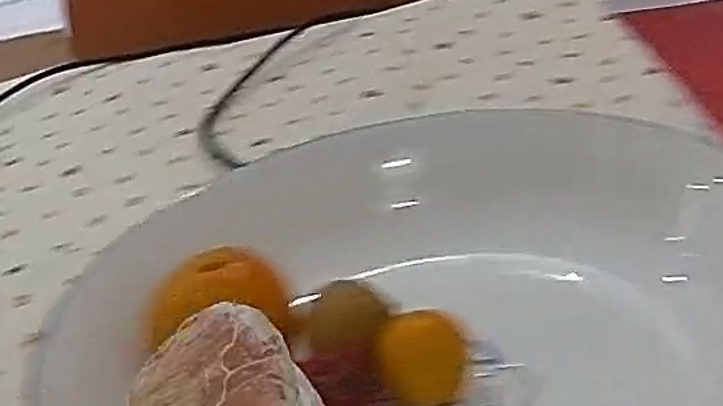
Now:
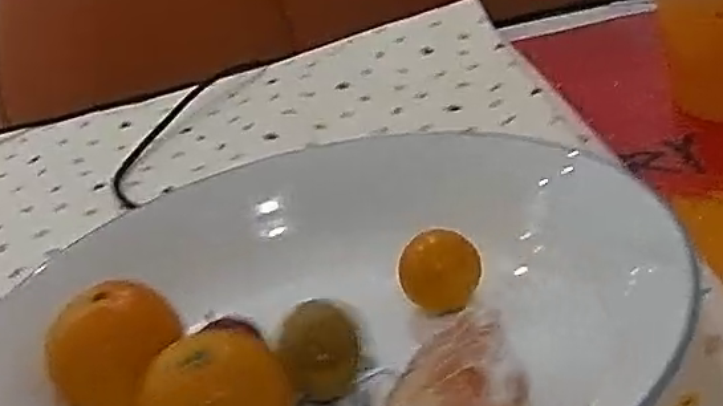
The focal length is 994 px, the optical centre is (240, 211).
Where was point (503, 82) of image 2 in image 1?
[614, 57]
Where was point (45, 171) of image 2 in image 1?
[126, 112]
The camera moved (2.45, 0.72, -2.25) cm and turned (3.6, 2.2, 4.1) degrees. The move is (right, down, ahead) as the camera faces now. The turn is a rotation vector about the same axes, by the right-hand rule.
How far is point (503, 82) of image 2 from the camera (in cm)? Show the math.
Same point in image 1: (614, 57)
Lens distortion: too large to triangulate
Estimated depth ≈ 46.4 cm
